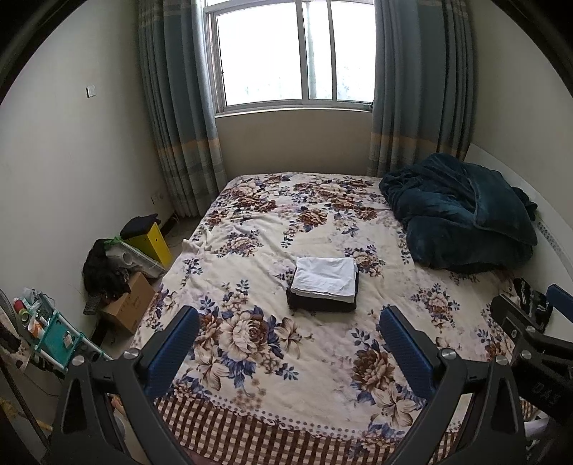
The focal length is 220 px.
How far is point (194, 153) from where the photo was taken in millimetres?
1790

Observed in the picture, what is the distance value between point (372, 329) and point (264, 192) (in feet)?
3.503

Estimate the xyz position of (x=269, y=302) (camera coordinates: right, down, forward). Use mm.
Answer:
(-75, 227, 780)

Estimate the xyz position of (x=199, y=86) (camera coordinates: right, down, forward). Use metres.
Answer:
(-0.756, -1.323, 1.340)

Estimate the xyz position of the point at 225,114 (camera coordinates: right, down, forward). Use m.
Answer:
(-0.561, -1.132, 1.593)

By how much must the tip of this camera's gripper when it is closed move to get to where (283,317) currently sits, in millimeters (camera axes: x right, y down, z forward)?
(-20, 236, 599)

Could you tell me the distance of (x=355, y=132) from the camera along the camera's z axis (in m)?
1.504

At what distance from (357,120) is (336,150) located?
12.67 inches

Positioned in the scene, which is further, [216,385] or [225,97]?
[225,97]

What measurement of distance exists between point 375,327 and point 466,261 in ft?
1.896

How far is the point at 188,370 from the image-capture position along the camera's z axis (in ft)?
1.865

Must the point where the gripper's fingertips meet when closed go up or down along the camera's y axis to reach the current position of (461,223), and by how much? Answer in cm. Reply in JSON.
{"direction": "up", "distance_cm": 12.2}

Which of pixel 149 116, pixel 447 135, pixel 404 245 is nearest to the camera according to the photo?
pixel 404 245

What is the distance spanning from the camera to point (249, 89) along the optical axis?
158.3 cm

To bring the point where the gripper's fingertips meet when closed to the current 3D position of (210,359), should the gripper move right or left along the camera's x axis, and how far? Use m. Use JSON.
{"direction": "left", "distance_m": 0.264}

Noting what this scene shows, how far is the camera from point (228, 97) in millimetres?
1653

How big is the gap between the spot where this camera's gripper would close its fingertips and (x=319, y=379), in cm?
58.7

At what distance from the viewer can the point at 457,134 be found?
116.6 cm

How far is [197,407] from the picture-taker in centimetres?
47.2

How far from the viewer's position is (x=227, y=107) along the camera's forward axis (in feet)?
5.585

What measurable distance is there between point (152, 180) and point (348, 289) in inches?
86.54

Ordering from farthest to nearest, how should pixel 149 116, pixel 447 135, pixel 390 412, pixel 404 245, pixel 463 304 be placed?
pixel 149 116, pixel 447 135, pixel 404 245, pixel 463 304, pixel 390 412

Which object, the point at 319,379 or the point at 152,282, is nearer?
the point at 319,379

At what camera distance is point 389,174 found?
1217 millimetres

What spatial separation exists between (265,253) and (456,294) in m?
0.921

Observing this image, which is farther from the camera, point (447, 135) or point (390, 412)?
point (447, 135)

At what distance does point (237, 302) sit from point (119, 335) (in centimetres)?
118.8
